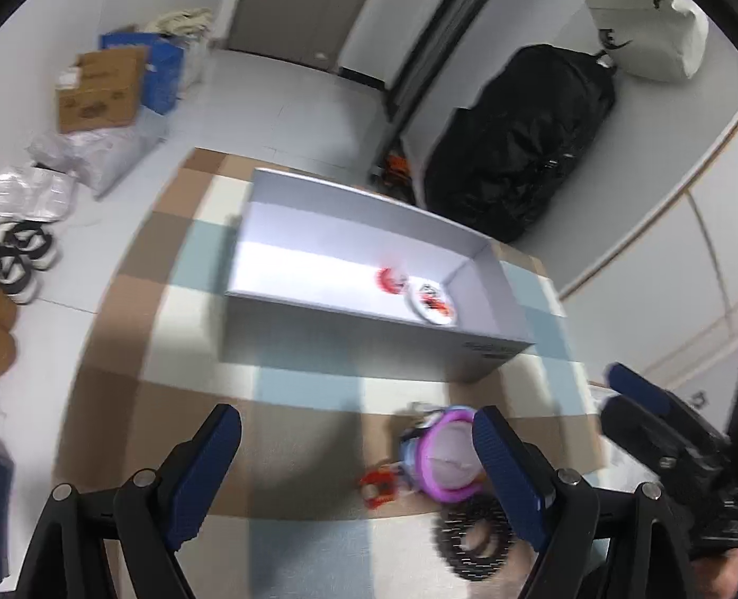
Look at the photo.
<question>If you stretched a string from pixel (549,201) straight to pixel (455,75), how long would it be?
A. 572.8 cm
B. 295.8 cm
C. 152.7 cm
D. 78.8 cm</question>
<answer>D.</answer>
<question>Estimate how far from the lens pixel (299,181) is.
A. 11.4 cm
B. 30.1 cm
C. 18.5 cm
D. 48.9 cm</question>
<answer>C.</answer>
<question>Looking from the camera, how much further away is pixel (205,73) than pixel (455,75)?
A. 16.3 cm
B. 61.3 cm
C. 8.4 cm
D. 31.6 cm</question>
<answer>D.</answer>
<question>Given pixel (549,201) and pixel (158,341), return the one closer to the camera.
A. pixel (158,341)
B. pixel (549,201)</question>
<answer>A.</answer>
